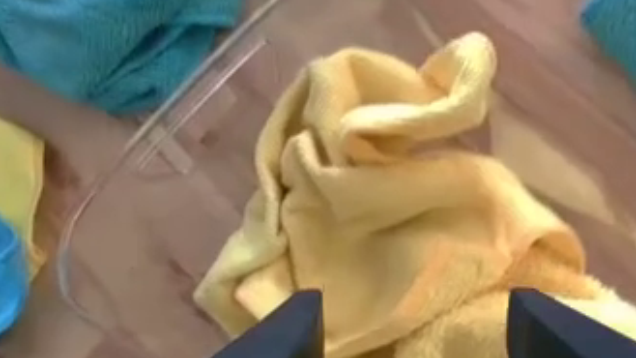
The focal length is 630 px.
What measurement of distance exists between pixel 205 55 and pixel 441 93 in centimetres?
18.0

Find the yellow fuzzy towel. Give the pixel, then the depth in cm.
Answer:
(393, 227), 25.5 cm

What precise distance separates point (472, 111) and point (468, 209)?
0.150 feet

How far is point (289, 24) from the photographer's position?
363 millimetres

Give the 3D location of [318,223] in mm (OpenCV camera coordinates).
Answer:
(1, 18, 256)

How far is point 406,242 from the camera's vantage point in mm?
246

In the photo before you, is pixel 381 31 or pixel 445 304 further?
pixel 381 31

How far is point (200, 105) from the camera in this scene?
1.217ft

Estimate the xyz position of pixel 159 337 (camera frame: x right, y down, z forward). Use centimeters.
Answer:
(-8.5, 8.7, 34.4)

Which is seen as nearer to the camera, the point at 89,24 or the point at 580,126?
the point at 580,126

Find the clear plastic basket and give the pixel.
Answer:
[153,130]

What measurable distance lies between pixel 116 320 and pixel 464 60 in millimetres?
247

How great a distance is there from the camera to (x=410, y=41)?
333mm

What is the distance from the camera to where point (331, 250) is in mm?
258

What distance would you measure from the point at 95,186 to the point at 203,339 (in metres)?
0.118

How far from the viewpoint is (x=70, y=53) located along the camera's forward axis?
356 millimetres

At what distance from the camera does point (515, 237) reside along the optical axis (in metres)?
0.238

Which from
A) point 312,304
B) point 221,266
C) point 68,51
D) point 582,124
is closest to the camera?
point 312,304

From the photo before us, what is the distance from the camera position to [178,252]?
352 mm
